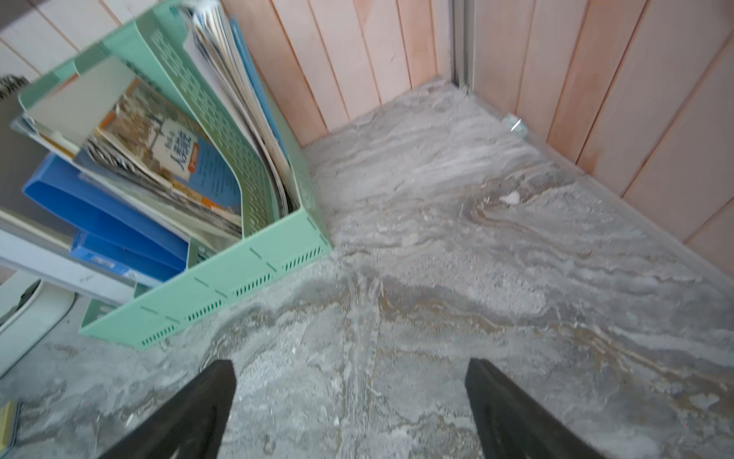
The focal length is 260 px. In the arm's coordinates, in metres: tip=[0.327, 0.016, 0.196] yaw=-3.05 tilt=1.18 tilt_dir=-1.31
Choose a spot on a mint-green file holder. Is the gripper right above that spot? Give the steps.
Mint-green file holder: at (223, 294)
Where the gripper would land: (428, 418)
Offset right in the image ~ -0.253 m
Offset up in the image ~ 0.135 m
Image right, in the arm's axes = (cos(yaw), sin(yaw)) = (cos(-3.05), sin(-3.05)) = (-0.996, -0.091)
Image up, in the arm's axes = (-sin(yaw), cos(yaw)) = (0.091, -0.996)
Move = offset right * image right + offset up * image up = -0.253 * (-0.996, -0.091) + 0.135 * (0.091, -0.996) = (0.264, -0.111) m
Target = tip + move = (0.327, 0.016) + (0.264, -0.111) = (0.591, -0.095) m
Distance to move = sqrt(0.264**2 + (-0.111)**2) = 0.286 m
Lined up (within 0.02 m)? 0.286 >= 0.02, so no
